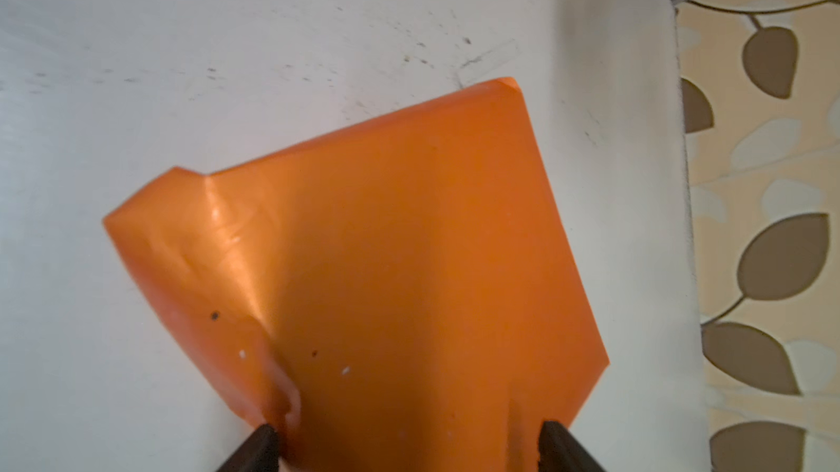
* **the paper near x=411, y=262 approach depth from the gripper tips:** 3.3 centimetres
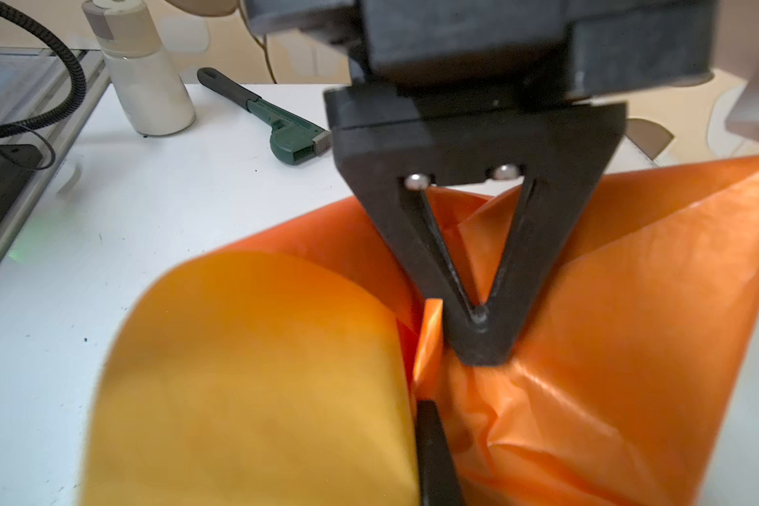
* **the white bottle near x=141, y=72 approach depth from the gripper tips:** 29.6 centimetres
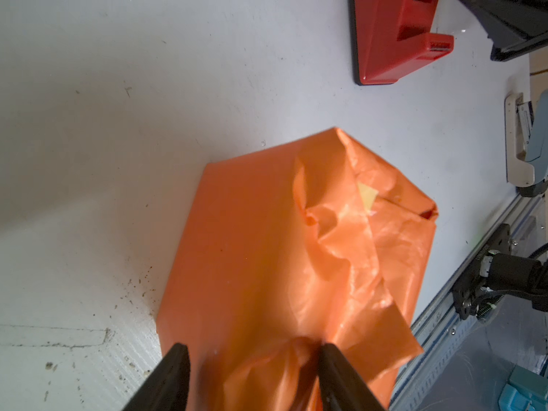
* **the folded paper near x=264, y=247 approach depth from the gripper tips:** 1.0 centimetres
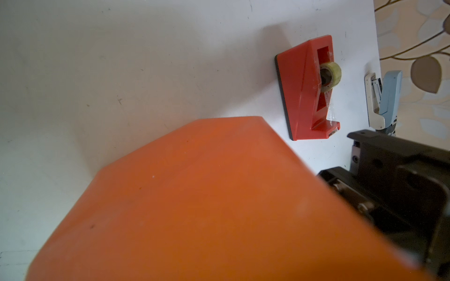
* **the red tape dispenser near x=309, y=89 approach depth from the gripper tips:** 19.0 centimetres
